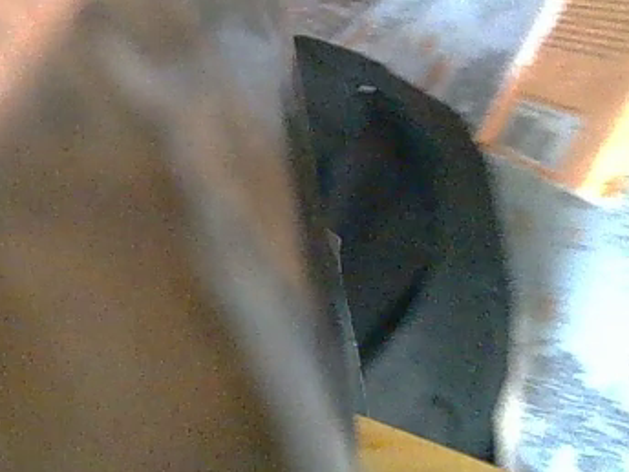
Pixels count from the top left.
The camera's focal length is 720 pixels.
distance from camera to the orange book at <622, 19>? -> The z-distance from the camera to the orange book at <622, 19> is 37.9 cm.
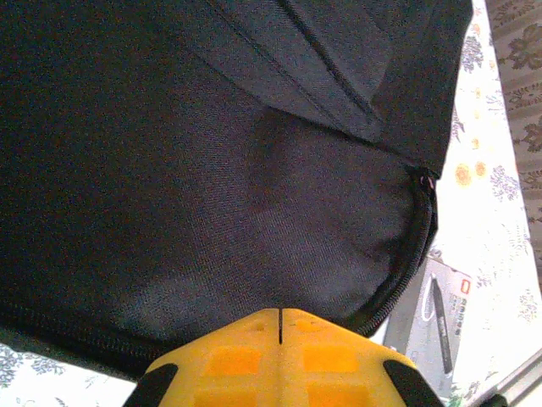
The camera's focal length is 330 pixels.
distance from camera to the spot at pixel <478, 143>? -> The z-distance from the camera to the spot at pixel <478, 143> is 48.0 cm.
